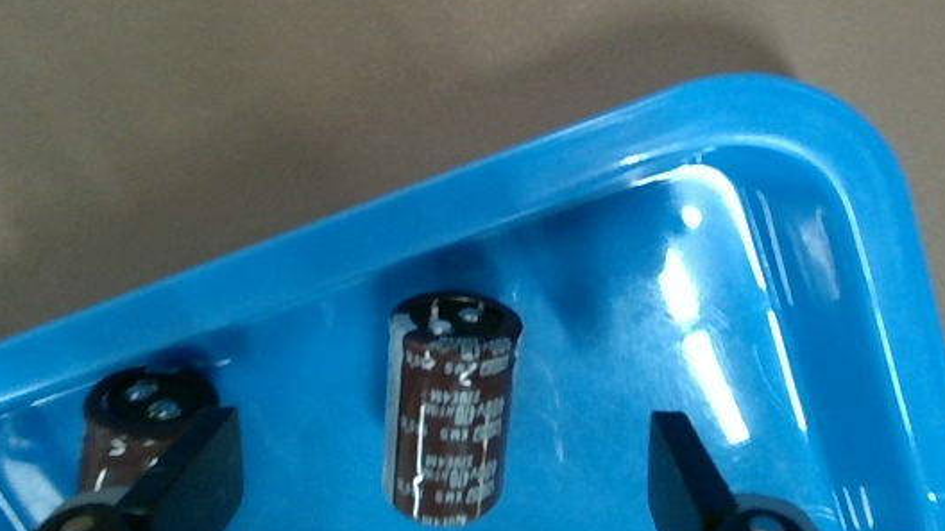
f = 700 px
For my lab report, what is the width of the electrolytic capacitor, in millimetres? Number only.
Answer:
27
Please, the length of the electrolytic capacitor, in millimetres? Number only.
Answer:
51
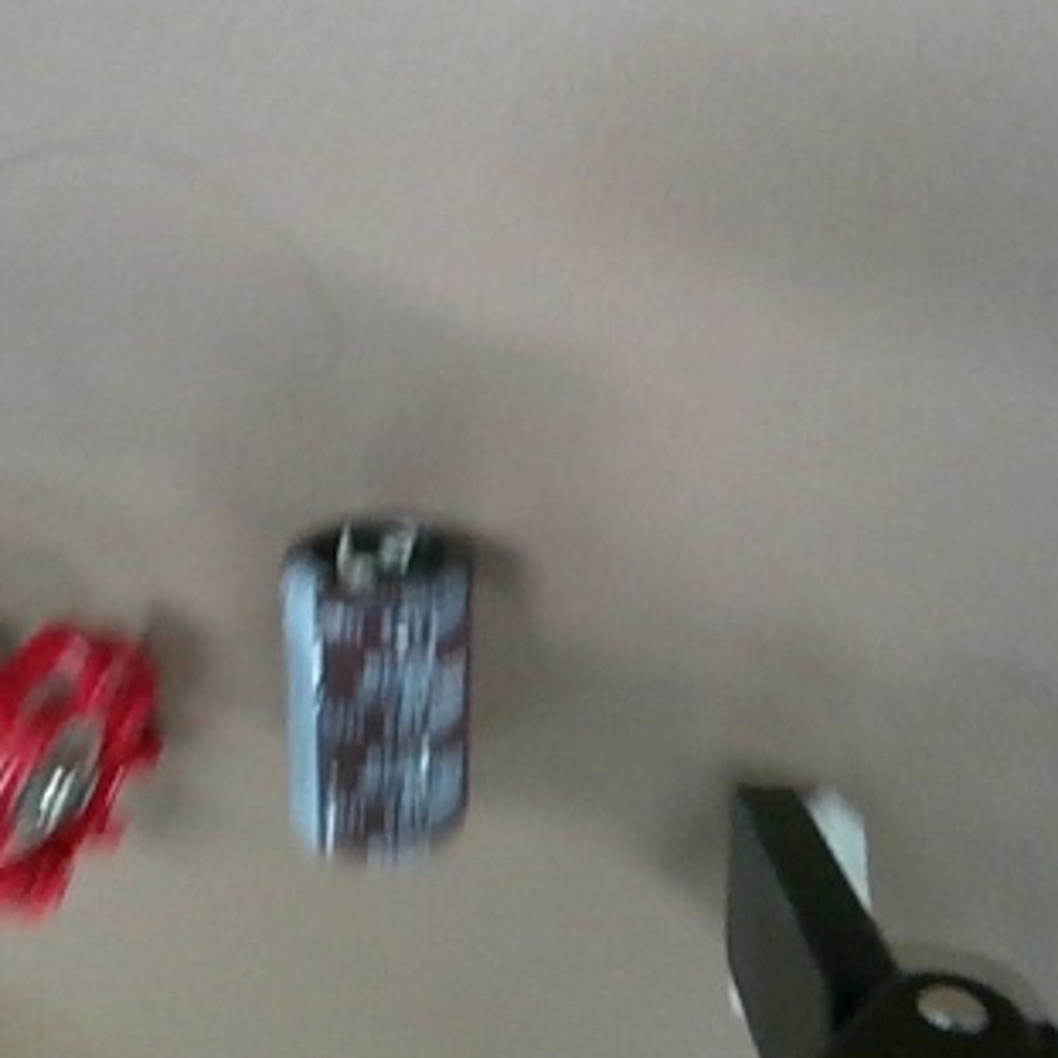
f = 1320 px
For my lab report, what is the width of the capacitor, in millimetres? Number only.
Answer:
30
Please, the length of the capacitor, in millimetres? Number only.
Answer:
53
